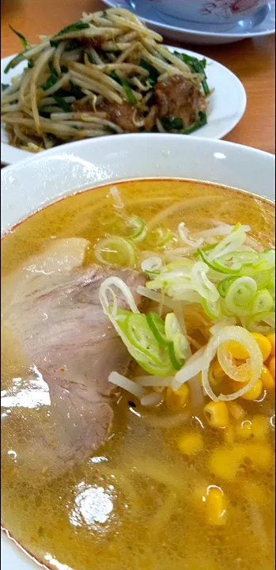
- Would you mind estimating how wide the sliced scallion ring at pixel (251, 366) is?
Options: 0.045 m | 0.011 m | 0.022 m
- 0.022 m
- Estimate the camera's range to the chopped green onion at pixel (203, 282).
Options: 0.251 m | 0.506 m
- 0.251 m
